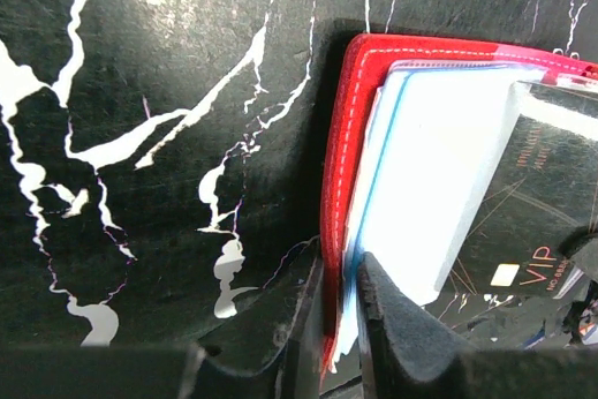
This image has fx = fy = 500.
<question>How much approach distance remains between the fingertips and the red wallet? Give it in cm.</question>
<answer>1.4</answer>
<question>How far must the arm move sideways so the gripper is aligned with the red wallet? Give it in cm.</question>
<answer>right 0.9</answer>
